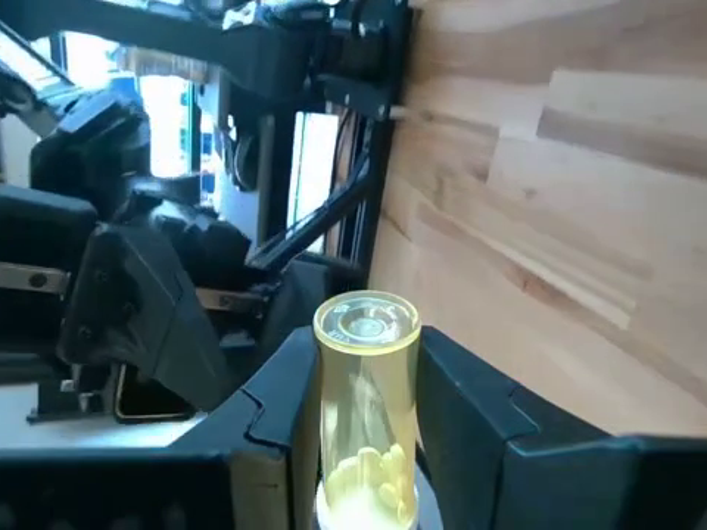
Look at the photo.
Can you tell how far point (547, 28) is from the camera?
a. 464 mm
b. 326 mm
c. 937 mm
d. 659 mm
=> b.
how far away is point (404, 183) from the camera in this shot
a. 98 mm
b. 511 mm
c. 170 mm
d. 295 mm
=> b.
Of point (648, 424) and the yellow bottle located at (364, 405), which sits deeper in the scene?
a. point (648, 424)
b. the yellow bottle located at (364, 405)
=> a.
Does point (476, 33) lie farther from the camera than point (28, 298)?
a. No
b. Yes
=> b.
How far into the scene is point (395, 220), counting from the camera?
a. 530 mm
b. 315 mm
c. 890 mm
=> a.
